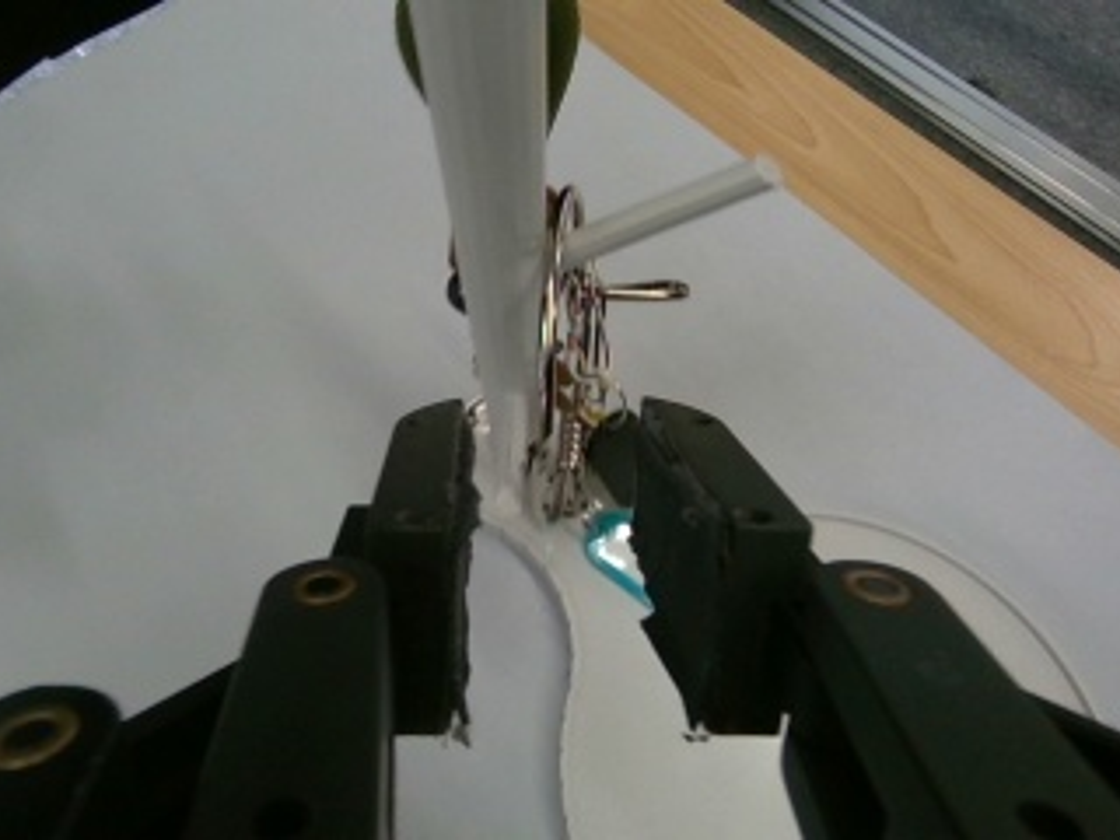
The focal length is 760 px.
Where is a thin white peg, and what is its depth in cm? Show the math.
Pixel: (666, 197)
Edge pixels: (562, 252), (776, 166)
Size in the image = √((776 - 562)² + (252 - 166)²) = 231 px
Actual size ≈ 4.6 cm
Depth = focal length × actual size / size in the image = 760 × 4.6 / 231 = 15.1 cm
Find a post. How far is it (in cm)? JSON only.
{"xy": [495, 211], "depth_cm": 14.3}
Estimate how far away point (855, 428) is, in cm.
29.2
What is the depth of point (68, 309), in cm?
34.5
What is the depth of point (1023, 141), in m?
1.102
